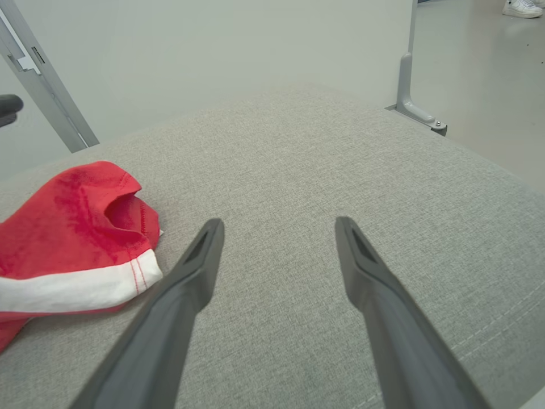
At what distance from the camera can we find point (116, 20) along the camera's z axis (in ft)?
1.925

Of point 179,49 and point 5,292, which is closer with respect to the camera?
point 5,292

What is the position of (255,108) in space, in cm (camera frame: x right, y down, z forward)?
(-2.6, -14.5, 41.9)

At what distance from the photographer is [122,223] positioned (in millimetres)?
208

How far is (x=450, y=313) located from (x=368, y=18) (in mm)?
877

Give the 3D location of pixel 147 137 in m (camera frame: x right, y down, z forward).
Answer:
(-0.183, -0.098, 0.403)

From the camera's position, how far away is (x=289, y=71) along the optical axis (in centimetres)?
79.0

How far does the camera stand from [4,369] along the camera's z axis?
0.170 metres

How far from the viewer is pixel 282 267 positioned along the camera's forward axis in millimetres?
201

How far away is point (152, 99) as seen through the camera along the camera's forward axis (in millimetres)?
701

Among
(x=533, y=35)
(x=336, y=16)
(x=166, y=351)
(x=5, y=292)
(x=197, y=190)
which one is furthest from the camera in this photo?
(x=533, y=35)

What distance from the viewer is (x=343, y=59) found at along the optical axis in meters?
0.828

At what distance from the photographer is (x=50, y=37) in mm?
559

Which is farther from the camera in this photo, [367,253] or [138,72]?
[138,72]

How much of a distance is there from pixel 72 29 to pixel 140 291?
66.9cm

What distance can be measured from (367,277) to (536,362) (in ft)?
0.553

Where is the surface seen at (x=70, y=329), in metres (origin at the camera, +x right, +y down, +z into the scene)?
(-0.139, 0.086, 0.185)

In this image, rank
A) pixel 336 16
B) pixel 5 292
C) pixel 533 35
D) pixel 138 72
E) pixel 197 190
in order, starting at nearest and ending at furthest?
1. pixel 5 292
2. pixel 197 190
3. pixel 138 72
4. pixel 336 16
5. pixel 533 35

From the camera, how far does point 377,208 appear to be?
23.1 cm

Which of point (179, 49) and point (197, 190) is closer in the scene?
point (197, 190)

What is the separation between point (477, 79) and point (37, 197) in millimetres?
1662

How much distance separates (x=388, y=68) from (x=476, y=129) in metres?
0.394

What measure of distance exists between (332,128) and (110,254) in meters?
0.266
